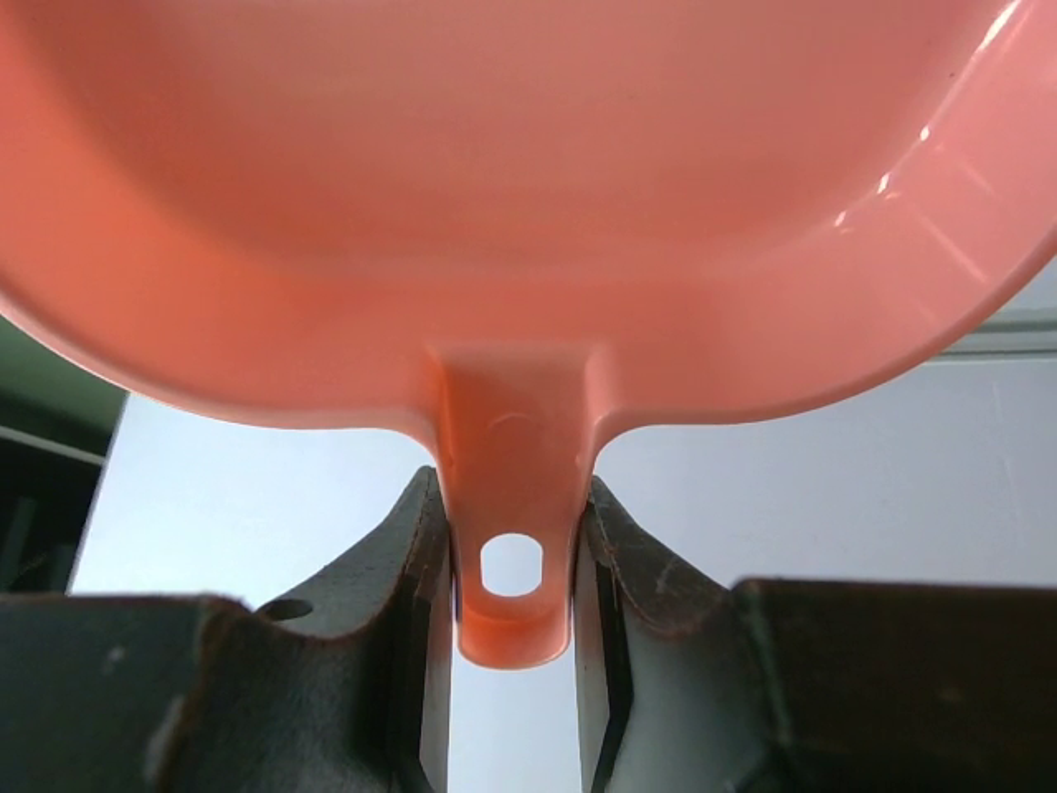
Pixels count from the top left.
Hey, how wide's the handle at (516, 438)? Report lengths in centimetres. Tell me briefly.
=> 2.4 centimetres wide.
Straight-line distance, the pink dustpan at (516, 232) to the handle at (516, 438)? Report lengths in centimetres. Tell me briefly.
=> Just about 3.6 centimetres.
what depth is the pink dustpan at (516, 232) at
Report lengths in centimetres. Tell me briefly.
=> Its depth is about 11.3 centimetres.
